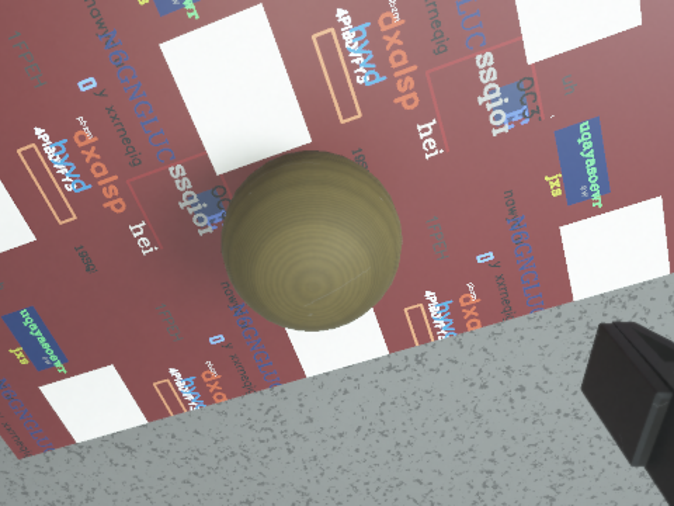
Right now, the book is 8cm from the gripper tips.
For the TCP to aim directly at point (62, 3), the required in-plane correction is 5cm left and 4cm up.
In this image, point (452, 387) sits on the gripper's right.
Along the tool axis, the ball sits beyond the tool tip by 3cm.
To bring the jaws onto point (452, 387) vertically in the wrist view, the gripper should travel 7cm down.
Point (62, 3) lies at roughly 14cm from the camera.
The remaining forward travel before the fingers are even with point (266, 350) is 7cm.
